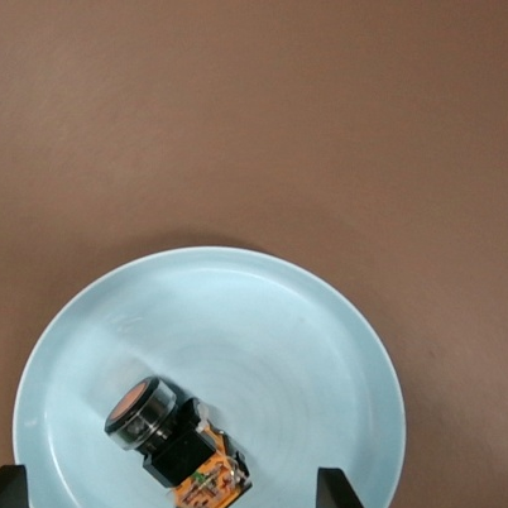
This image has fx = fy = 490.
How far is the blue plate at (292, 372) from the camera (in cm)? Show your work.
True size ≈ 18.6 cm
Opposite edges: (14, 427), (403, 427)
Size in pixels = 403 - 14 = 389 px
Depth = focal length * true size / size in pixels = 490 * 18.6 / 389 = 23.4 cm
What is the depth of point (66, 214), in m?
0.23
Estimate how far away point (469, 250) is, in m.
0.24
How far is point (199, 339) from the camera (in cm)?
23.9
